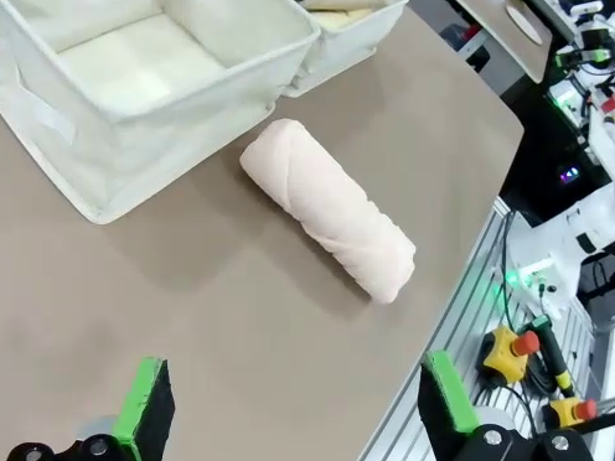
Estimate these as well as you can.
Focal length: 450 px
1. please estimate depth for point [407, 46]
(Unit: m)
approx. 0.828 m
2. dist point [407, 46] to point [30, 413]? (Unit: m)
approx. 0.849 m
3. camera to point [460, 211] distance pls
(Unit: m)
approx. 0.648 m
